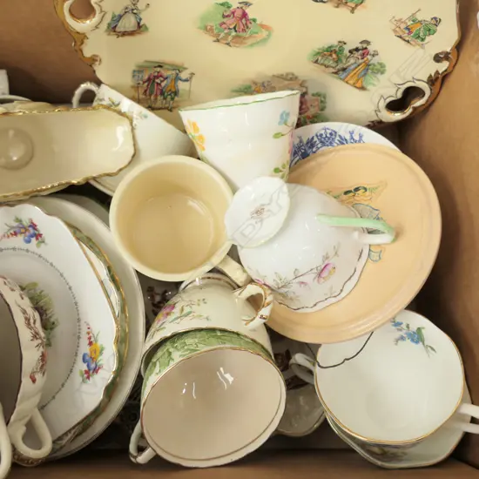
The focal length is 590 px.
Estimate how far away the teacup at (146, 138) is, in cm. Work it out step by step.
Edge pixels: (80, 84), (126, 174)
Physical size ≈ 7.7 cm
Size in the image = √((126 − 80)² + (174 − 84)²) = 101 px
Depth = focal length × physical size ÷ size in the image = 590 × 7.7 ÷ 101 = 45.0 cm
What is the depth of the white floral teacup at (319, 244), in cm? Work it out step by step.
Edge pixels: (226, 212), (359, 276)
Physical size ≈ 9.6 cm
Size in the image = √((359 − 226)² + (276 − 212)²) = 148 px
Depth = focal length × physical size ÷ size in the image = 590 × 9.6 ÷ 148 = 38.3 cm
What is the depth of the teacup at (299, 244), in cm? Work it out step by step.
Edge pixels: (226, 212), (359, 275)
Physical size ≈ 9.6 cm
Size in the image = √((359 − 226)² + (275 − 212)²) = 147 px
Depth = focal length × physical size ÷ size in the image = 590 × 9.6 ÷ 147 = 38.5 cm
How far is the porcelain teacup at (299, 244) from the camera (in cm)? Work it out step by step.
Edge pixels: (226, 210), (359, 276)
Physical size ≈ 9.6 cm
Size in the image = √((359 − 226)² + (276 − 210)²) = 148 px
Depth = focal length × physical size ÷ size in the image = 590 × 9.6 ÷ 148 = 38.3 cm
